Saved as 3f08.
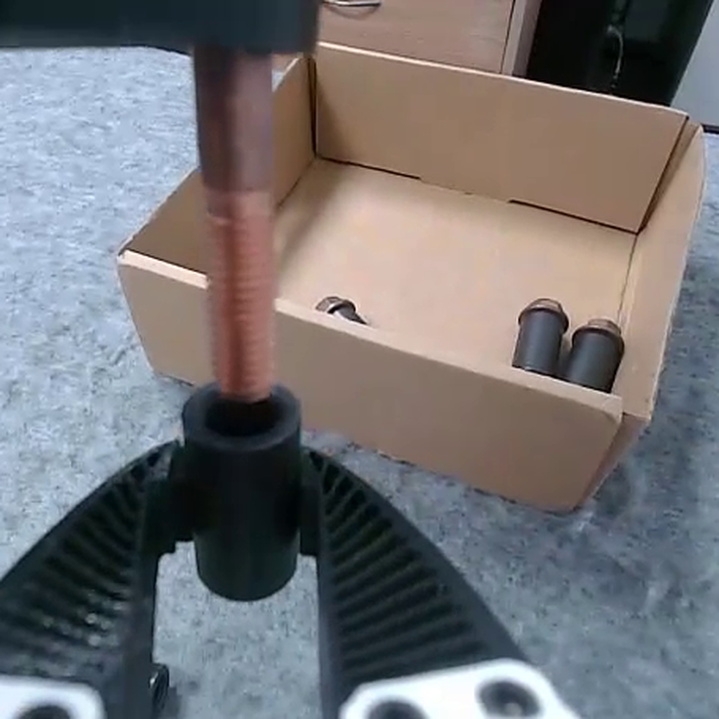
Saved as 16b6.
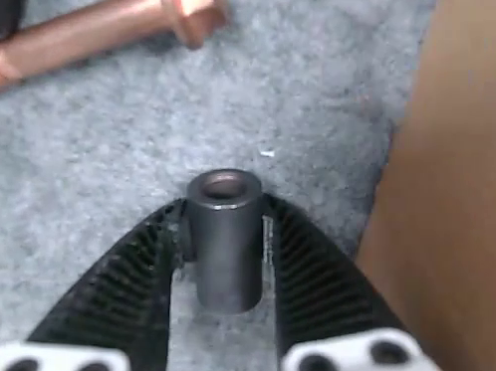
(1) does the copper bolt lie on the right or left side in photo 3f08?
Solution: left
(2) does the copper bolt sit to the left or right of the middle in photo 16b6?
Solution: left
